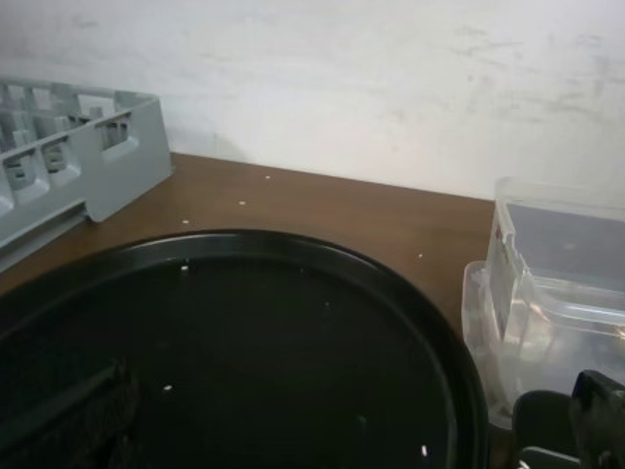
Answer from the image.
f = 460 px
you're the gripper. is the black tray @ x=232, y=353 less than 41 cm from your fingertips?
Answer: yes
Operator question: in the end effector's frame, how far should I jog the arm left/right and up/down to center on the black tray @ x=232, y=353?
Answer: 8.9 cm to the left, 15.4 cm down
